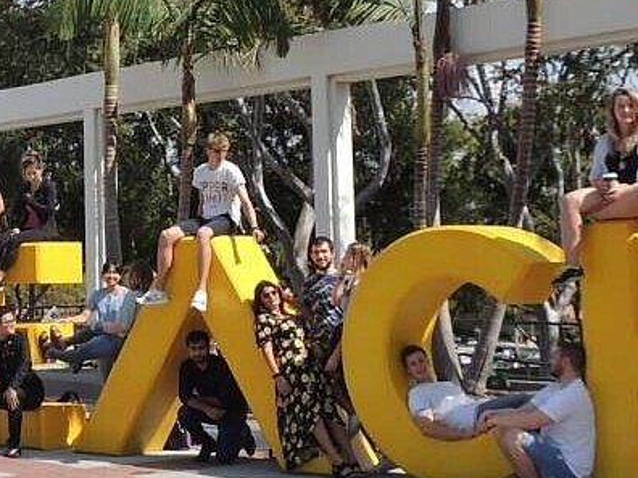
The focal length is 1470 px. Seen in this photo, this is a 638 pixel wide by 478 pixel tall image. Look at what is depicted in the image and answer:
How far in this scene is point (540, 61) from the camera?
14.9m

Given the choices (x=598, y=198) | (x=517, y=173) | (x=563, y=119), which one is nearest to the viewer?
(x=598, y=198)

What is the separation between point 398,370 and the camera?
11.4m

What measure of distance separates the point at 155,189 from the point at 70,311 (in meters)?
4.13

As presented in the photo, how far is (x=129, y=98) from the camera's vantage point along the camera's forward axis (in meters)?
20.2

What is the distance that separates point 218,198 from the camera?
12577mm

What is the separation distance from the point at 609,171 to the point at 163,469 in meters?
4.58

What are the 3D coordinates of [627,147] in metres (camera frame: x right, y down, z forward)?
(2.05, -0.62, 10.06)

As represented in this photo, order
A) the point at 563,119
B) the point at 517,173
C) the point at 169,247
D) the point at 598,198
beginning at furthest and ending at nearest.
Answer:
the point at 563,119 → the point at 517,173 → the point at 169,247 → the point at 598,198

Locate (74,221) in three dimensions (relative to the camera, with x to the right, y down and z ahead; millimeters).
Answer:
(-5704, -408, 33970)

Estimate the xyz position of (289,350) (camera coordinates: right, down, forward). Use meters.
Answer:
(-0.24, 0.89, 11.79)

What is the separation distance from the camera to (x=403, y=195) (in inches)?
1235

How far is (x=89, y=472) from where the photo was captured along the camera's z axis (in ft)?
39.8

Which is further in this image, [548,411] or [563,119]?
[563,119]

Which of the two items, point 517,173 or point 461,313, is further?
point 461,313

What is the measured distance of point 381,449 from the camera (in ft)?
37.7

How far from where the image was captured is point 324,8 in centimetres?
1928

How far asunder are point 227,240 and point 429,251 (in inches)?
85.6

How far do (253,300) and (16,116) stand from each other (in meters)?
10.3

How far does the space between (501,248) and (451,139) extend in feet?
68.9

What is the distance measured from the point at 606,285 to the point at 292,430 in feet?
9.49

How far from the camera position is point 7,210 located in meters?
14.7

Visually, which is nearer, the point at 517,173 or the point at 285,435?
the point at 285,435
